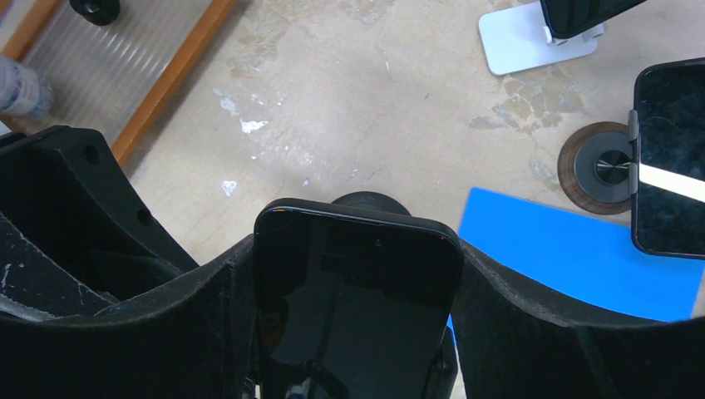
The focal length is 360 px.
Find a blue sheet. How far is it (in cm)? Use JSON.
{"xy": [571, 251], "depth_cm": 35.9}
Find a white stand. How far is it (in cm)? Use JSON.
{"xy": [522, 47], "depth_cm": 36.6}
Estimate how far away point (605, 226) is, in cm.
35.6
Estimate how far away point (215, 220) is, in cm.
39.2
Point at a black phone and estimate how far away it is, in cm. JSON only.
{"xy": [669, 91], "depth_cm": 27.5}
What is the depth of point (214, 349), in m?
0.094
